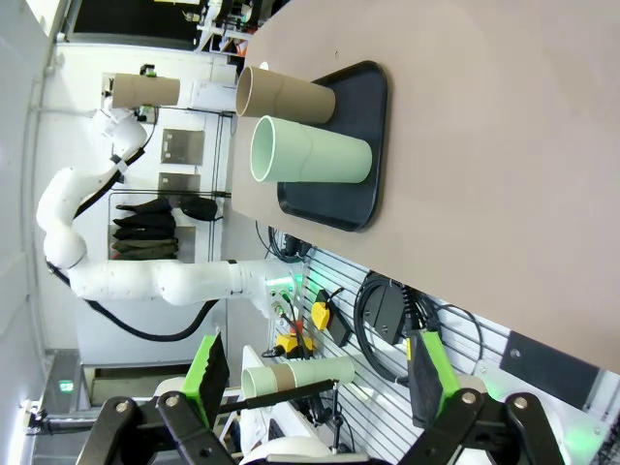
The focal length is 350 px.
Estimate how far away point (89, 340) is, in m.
3.673
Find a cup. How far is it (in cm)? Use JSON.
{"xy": [292, 152], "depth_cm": 42.4}
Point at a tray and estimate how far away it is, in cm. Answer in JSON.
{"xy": [341, 205], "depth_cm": 56.9}
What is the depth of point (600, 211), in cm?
22.2
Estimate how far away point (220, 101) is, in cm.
374.7
